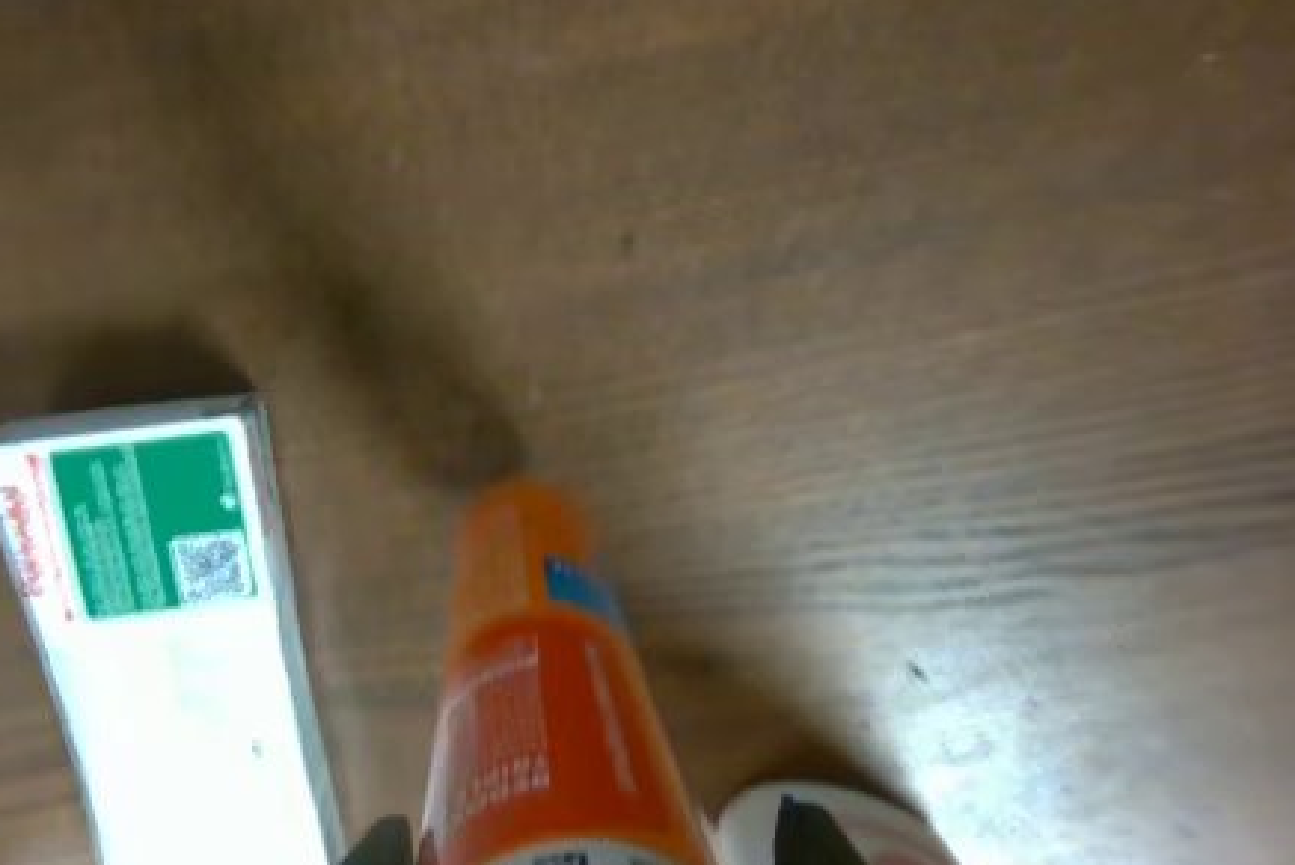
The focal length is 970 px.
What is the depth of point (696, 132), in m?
0.193
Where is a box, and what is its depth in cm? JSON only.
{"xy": [129, 488], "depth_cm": 18.2}
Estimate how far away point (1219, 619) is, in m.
0.226
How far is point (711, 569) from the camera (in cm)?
22.0
